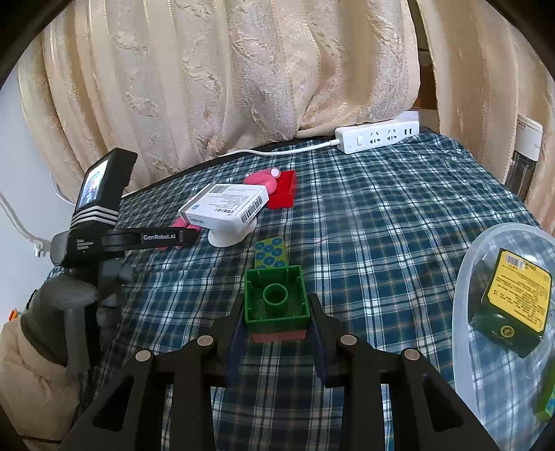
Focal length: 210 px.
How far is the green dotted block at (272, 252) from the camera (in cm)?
19.7
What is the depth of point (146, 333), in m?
0.178
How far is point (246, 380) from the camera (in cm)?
13.0
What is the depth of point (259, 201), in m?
0.228
